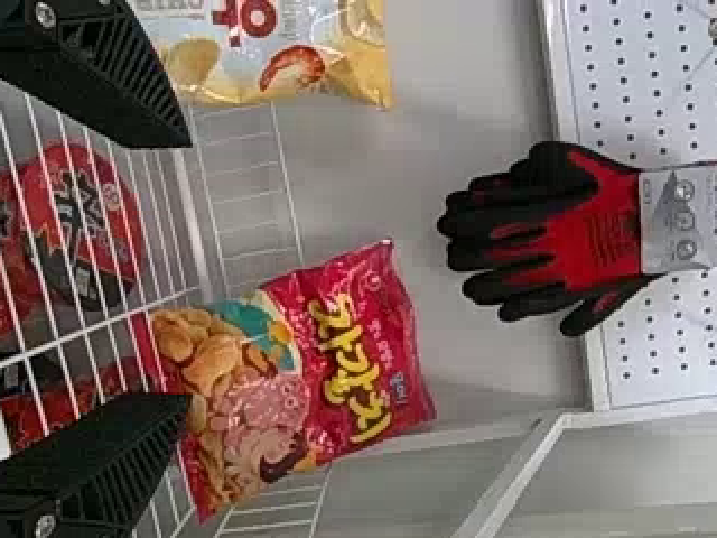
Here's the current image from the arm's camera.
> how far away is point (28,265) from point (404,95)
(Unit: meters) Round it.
0.34 m
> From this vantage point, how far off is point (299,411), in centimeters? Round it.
39 cm
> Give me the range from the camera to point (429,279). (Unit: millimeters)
464 mm
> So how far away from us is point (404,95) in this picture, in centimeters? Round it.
44 cm
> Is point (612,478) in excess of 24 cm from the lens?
yes
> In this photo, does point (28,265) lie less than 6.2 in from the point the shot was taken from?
no
